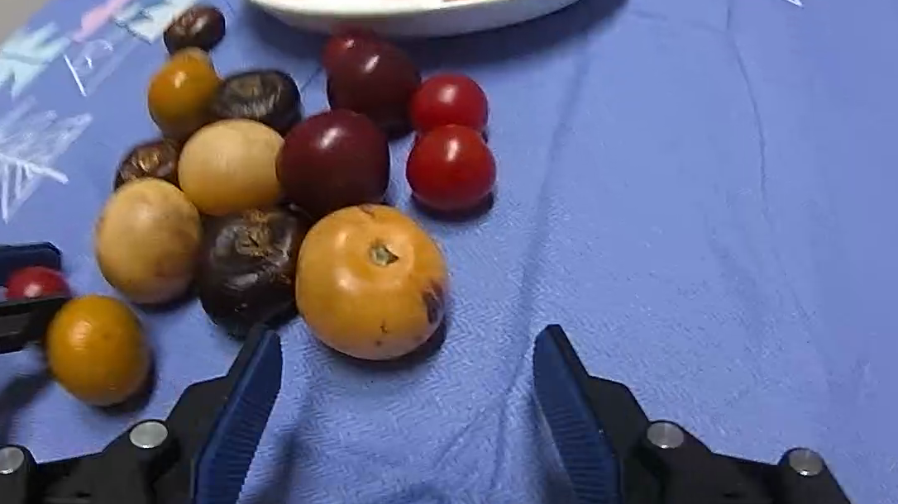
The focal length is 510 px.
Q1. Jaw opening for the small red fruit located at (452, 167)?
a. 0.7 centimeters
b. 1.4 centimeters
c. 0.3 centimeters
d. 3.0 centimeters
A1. d.

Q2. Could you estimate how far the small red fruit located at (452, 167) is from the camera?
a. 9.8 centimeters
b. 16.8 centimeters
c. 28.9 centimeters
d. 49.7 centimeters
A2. b.

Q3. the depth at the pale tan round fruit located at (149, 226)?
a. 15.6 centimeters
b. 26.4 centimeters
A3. a.

